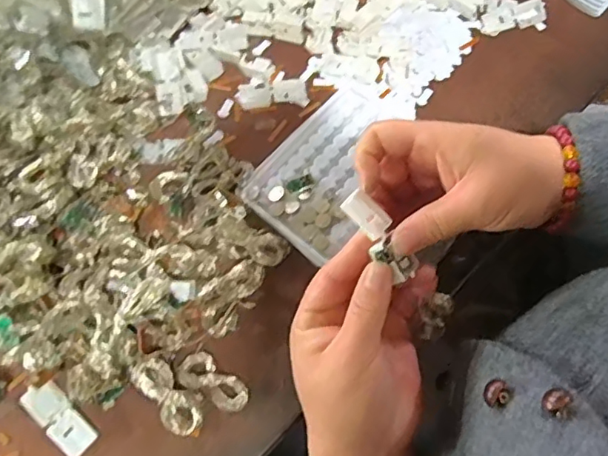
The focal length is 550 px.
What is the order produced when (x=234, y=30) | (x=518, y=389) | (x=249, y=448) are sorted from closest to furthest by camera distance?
(x=518, y=389), (x=249, y=448), (x=234, y=30)

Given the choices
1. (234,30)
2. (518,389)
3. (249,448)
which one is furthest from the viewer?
(234,30)

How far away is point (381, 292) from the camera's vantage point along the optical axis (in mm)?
300

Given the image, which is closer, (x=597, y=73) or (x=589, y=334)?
(x=589, y=334)

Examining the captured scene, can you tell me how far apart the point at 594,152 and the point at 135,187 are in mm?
342

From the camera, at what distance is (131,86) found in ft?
1.55

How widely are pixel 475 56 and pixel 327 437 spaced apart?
0.34m

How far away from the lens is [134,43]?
19.15 inches

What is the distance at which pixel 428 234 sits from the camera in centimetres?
29.4

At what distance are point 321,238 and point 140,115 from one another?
0.18 meters

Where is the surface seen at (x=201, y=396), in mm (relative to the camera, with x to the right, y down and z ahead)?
(-64, 111, 405)

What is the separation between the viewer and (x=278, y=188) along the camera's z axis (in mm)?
432

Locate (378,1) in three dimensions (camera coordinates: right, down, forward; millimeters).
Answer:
(68, -204, 475)

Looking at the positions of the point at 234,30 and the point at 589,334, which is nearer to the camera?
the point at 589,334

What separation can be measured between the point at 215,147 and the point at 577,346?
12.23 inches

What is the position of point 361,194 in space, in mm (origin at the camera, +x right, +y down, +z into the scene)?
(34, -19, 306)

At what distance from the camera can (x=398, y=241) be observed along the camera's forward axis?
298mm

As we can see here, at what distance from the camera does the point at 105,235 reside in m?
0.44

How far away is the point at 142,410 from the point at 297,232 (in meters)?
0.16

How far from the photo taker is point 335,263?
0.32m

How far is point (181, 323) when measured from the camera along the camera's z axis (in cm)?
42.5

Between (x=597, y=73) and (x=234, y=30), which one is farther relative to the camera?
(x=234, y=30)

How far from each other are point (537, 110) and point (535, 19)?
0.09 metres
